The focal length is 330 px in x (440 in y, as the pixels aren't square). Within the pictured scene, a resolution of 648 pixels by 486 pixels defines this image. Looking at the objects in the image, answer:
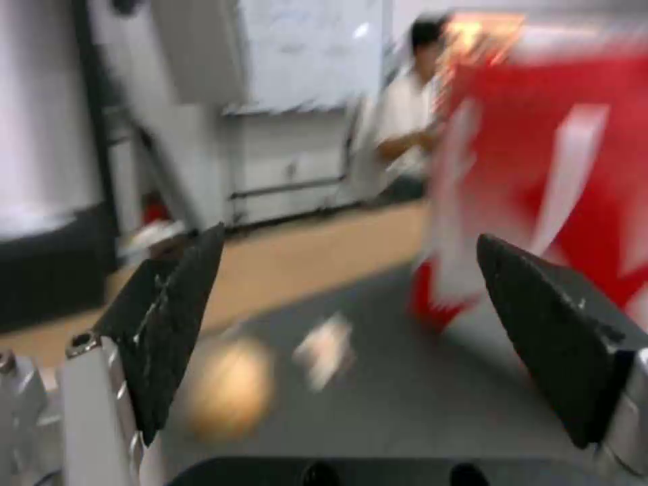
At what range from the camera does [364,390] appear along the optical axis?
1.383ft

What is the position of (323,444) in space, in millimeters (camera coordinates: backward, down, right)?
(-354, 163, 0)

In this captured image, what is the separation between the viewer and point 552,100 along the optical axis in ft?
0.860

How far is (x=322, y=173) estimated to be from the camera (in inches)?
136.11

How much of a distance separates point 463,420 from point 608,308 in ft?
1.182

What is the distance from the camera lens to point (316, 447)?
35.1 cm

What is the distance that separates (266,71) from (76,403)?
3.013 metres

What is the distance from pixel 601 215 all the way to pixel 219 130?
9.306ft

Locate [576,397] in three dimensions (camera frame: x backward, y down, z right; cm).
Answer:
(-8.0, 2.9, 6.3)

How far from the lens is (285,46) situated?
113.01 inches

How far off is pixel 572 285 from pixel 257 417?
1.127 ft

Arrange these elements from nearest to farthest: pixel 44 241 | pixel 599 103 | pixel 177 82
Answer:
1. pixel 599 103
2. pixel 44 241
3. pixel 177 82

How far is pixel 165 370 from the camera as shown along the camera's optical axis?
88mm

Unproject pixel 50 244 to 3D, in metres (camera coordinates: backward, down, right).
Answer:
(-0.474, 0.001, -0.400)

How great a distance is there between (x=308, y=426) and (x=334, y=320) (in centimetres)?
18.4

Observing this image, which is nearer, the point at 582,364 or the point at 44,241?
the point at 582,364

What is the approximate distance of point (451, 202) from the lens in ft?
1.131

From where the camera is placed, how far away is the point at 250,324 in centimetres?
52.0

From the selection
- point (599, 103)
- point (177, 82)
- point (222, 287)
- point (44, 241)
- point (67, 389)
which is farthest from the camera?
point (177, 82)

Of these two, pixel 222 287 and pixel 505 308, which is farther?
pixel 222 287

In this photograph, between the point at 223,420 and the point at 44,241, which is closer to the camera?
the point at 223,420

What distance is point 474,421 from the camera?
15.47 inches

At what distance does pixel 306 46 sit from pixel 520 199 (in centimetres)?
302.1
